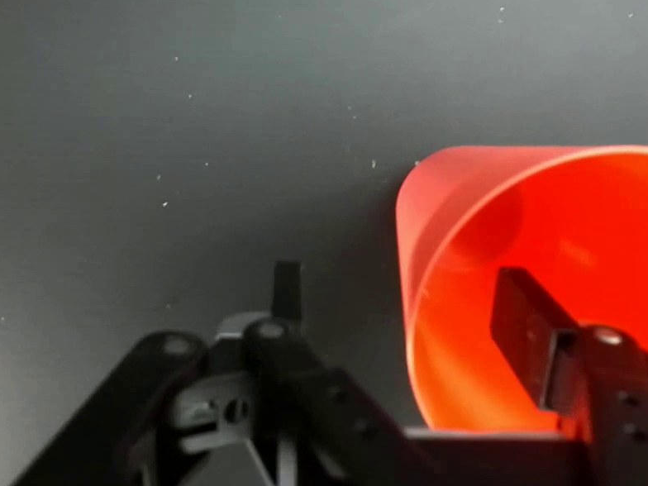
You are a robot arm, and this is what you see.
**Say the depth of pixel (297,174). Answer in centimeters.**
28.4 cm.

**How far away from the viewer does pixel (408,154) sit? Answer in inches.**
11.1 in.

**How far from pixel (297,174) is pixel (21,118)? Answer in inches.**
5.2 in.

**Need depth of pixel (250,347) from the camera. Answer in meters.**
0.119 m.

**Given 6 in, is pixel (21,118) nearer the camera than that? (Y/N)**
N.

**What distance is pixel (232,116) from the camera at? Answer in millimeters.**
277 mm.

